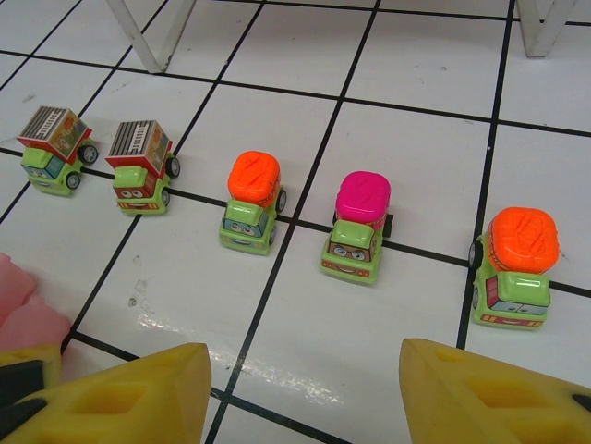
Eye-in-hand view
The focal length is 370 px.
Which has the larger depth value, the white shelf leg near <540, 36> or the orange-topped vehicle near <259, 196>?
white shelf leg

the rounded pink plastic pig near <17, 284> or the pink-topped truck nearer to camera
pink-topped truck

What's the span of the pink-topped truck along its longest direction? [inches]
2.2

